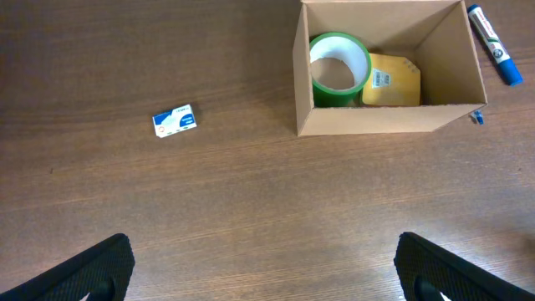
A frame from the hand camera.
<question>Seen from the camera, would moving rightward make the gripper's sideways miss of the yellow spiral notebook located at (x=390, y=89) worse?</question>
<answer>no</answer>
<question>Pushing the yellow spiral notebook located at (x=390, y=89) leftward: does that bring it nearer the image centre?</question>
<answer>yes</answer>
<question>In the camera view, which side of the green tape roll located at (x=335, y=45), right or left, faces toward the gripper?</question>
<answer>left</answer>
